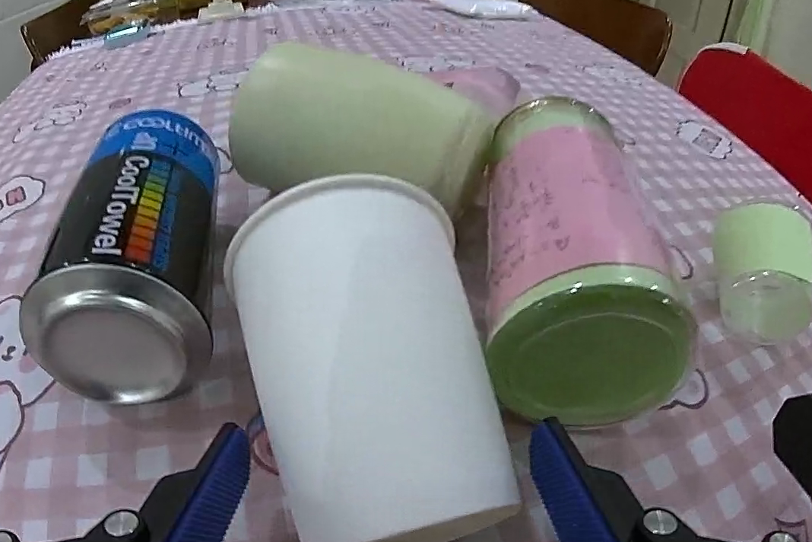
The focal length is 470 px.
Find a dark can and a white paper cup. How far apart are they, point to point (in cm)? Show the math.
Dark can: at (115, 310), depth ≈ 11.2 cm
White paper cup: at (382, 416), depth ≈ 9.4 cm
Difference in the image plane ≈ 7.5 cm
Depth difference = 11.2 - 9.4 = 1.8 cm
Straight-line distance = √(difference in the image plane² + depth difference²) = √(7.5² + 1.8²) = 7.7 cm
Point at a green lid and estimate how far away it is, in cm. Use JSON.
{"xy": [597, 344], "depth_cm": 12.0}
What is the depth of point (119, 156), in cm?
14.5
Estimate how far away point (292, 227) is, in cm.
11.7
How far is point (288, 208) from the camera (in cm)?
12.0
